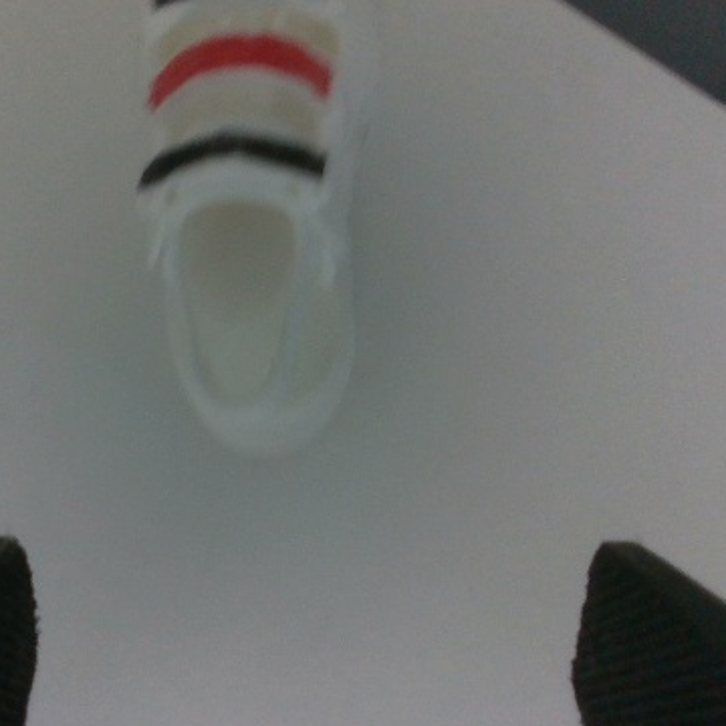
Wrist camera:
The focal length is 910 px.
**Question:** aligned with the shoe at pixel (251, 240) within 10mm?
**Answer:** no

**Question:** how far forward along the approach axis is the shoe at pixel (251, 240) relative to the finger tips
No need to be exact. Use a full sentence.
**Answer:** In the pointing direction, the distance still to close between the jaws and the shoe at pixel (251, 240) is 136mm.

